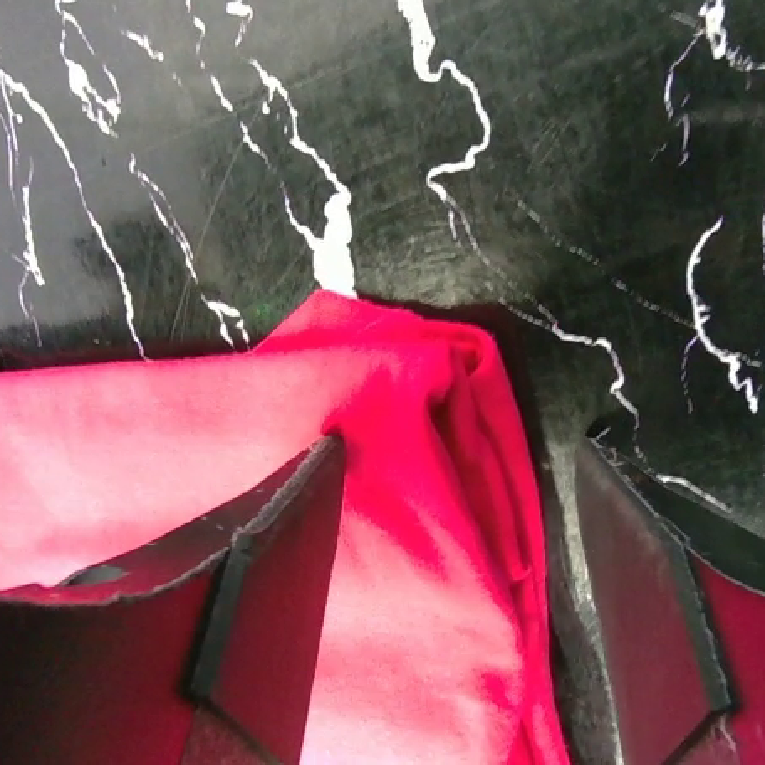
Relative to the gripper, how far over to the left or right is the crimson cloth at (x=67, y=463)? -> left 4 inches
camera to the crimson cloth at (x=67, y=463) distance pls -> approximately 7 inches
